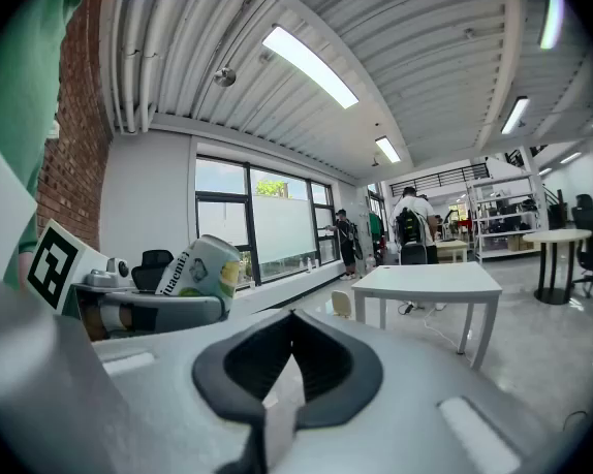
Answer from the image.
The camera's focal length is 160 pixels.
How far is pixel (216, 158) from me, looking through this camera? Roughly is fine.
7 feet
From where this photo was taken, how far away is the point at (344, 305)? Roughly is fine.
4 feet
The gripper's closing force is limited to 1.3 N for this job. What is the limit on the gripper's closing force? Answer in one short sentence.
The closing force is limited to 1.3 N.
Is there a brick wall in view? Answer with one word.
Yes
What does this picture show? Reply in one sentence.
A wide-angle view from a gripper shows a bright indoor workspace with tables, shelving, large windows and a few people in the background.
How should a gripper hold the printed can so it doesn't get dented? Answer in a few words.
Gently, around its sides.
